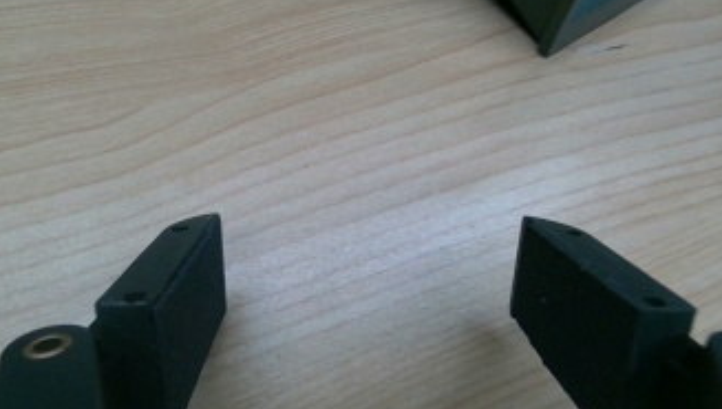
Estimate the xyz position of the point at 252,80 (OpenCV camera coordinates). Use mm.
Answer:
(-34, -38, 148)

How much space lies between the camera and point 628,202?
5.53 inches

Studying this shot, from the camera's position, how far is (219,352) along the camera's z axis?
10.5 cm

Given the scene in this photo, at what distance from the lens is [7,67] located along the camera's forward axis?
5.50 inches

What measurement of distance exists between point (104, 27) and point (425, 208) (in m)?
0.119

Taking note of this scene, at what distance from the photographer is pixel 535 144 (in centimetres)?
14.8

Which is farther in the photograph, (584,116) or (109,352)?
(584,116)

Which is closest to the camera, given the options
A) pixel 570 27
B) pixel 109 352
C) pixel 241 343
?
pixel 109 352

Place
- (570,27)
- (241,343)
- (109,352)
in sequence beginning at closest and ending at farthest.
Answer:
(109,352)
(241,343)
(570,27)

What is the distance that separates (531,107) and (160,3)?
0.128 m

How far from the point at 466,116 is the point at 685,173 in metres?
0.065

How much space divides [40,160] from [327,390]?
0.323 ft

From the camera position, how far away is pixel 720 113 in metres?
0.162

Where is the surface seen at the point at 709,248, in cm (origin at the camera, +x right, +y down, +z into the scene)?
(9.4, 1.2, 13.5)

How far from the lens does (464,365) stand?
0.111 metres

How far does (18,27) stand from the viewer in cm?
14.8

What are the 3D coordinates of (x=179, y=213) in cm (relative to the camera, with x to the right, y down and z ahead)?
(-4.7, 0.2, 12.2)

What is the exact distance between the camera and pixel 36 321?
0.340ft

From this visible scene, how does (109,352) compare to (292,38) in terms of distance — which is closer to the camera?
(109,352)

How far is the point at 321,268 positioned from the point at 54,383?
7.2 cm

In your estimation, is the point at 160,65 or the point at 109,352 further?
the point at 160,65

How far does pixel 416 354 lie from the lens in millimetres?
111

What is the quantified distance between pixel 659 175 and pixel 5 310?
17.7cm
